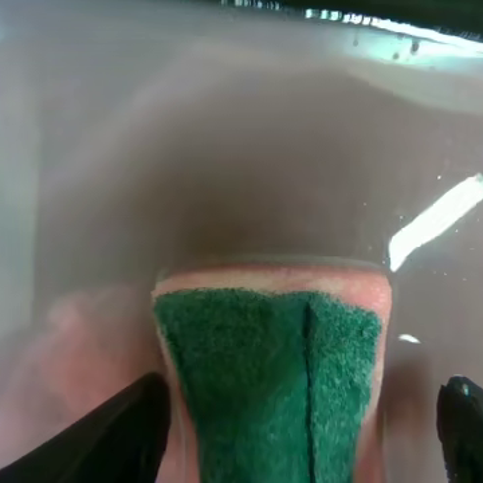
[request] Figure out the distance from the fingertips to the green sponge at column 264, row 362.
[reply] About 24mm.
